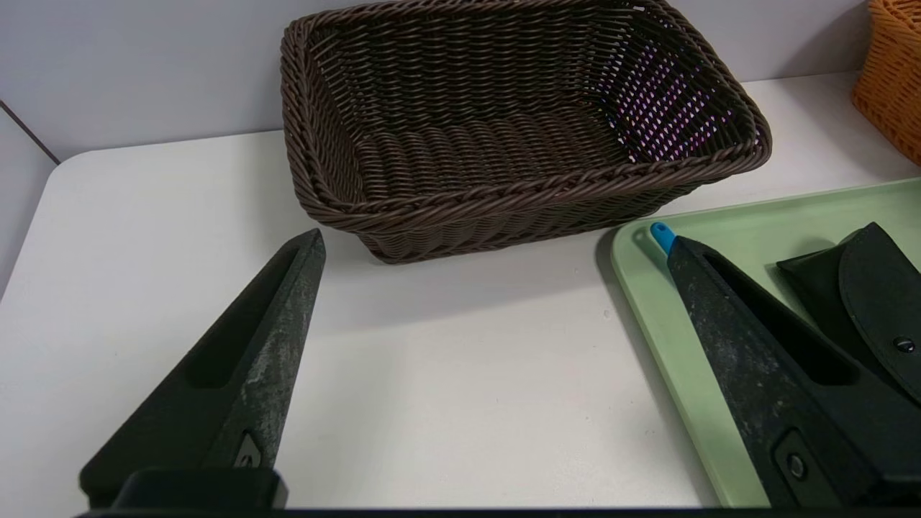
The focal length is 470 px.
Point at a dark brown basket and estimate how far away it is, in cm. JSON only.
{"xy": [504, 123], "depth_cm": 41.8}
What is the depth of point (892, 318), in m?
0.293
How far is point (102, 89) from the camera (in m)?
0.359
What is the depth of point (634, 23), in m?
0.376
